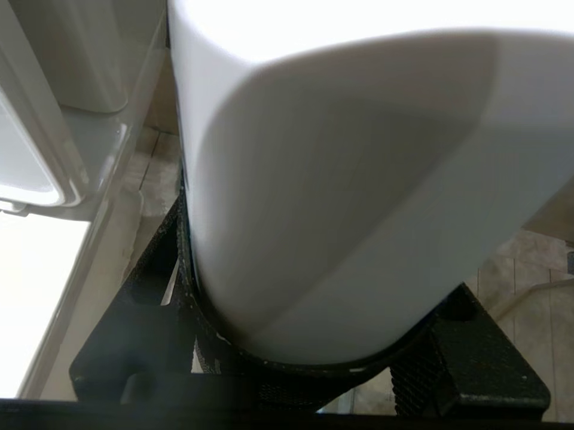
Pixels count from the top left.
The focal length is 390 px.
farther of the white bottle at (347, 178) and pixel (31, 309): pixel (31, 309)
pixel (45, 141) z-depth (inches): 8.6
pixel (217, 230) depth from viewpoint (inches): 2.4
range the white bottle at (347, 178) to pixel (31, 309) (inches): 12.5
